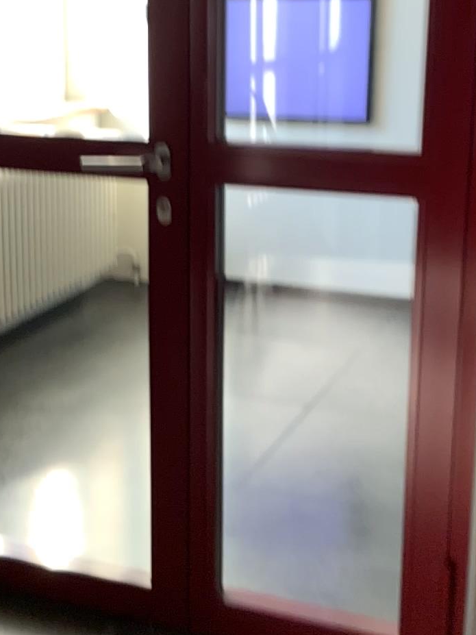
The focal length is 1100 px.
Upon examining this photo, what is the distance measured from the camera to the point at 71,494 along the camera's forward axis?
309 cm

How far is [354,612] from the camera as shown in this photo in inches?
97.4

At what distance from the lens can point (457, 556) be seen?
2204 mm

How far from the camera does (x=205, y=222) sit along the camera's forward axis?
221 centimetres

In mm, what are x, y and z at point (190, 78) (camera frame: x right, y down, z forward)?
(-93, -464, 2122)

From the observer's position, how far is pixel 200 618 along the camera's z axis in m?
2.44

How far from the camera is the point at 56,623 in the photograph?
8.37 feet

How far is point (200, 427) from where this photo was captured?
2.33 metres

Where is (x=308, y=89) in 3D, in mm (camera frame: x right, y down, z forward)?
(309, -1002, 4805)

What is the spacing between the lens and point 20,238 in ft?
14.6

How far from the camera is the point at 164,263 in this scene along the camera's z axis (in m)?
2.25
